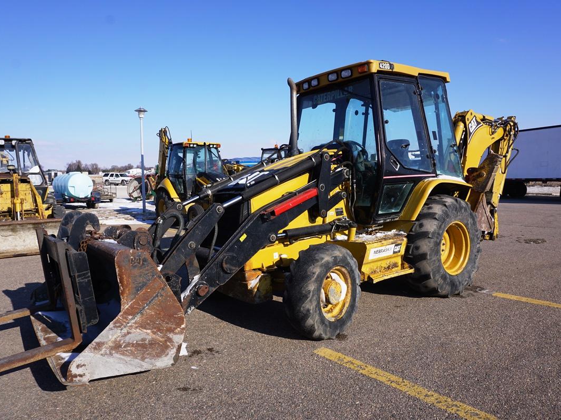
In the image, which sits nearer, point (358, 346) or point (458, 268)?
point (358, 346)

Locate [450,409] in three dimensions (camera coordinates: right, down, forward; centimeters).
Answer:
(116, 137, 310)

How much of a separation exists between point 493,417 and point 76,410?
111 inches

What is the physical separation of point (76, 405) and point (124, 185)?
154 ft

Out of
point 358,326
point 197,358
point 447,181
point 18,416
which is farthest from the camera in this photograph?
point 447,181

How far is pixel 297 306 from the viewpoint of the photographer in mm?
4056

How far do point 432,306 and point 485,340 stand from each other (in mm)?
1132

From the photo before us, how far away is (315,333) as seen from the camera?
416 cm

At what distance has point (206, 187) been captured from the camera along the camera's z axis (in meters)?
4.77

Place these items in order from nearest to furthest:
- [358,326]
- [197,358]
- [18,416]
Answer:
1. [18,416]
2. [197,358]
3. [358,326]

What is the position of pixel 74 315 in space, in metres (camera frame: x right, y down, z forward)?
(-1.62, 0.83, 3.49)

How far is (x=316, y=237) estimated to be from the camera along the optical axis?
16.6ft

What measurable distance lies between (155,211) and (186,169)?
252 centimetres

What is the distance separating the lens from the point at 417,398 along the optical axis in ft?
10.6

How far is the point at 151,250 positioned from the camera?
395 cm

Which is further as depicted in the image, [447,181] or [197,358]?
[447,181]

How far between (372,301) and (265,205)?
6.73 ft

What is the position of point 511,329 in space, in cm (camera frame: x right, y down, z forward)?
(231, 120, 455)

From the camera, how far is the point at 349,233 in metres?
5.28

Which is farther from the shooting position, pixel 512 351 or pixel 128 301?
pixel 512 351

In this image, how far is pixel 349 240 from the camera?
17.0 ft

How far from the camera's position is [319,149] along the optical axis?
5595 mm

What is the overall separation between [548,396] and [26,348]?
14.6 feet
